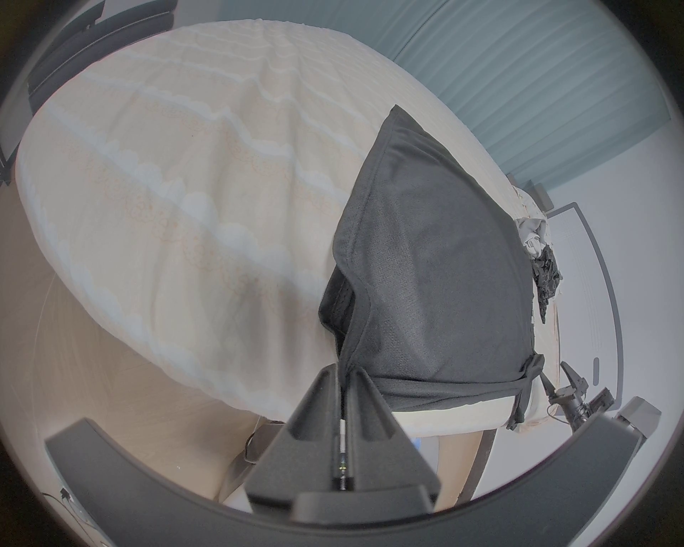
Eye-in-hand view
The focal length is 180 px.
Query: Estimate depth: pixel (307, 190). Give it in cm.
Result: Depth: 13.1 cm.
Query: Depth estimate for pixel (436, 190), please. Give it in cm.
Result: About 22.5 cm from the camera.
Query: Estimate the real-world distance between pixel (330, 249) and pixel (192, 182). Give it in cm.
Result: They're about 10.2 cm apart.
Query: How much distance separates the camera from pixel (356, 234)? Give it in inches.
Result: Roughly 5.4 in from the viewpoint.
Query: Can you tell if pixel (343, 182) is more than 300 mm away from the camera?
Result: no
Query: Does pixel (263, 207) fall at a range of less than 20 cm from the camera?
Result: yes
